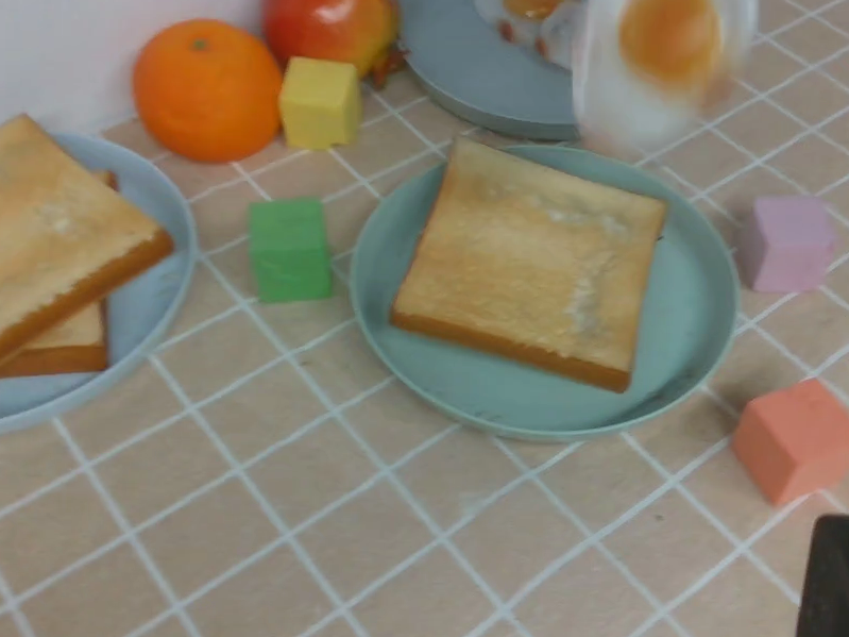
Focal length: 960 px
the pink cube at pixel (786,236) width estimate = 4.8 cm
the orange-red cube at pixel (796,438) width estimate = 4.7 cm
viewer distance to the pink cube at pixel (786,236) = 47.2 cm
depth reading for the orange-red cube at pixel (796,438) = 38.9 cm
